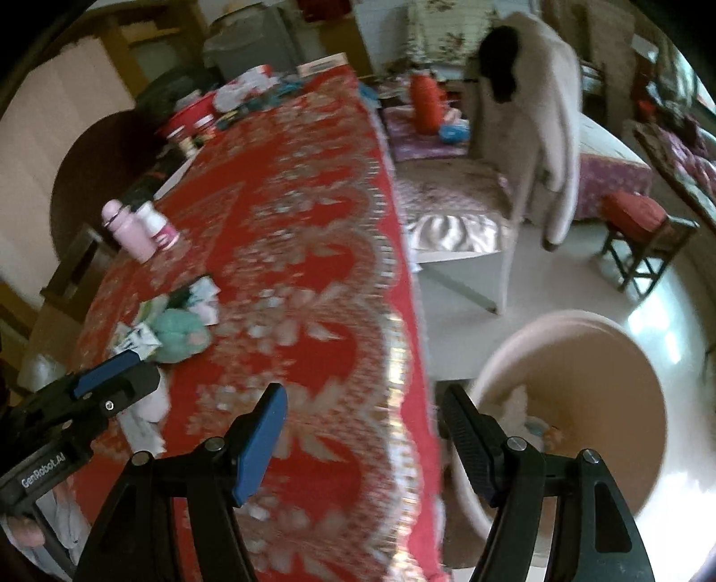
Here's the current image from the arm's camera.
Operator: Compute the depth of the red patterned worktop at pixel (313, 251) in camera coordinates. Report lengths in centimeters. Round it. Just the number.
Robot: 31
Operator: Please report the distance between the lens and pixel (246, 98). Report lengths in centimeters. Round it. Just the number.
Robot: 93
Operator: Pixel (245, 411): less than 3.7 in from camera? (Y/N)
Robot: N
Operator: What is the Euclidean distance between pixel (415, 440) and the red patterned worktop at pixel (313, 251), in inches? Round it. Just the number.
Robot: 9
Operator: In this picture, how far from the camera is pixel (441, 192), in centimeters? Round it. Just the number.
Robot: 74
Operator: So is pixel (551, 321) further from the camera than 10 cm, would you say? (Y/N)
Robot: Y
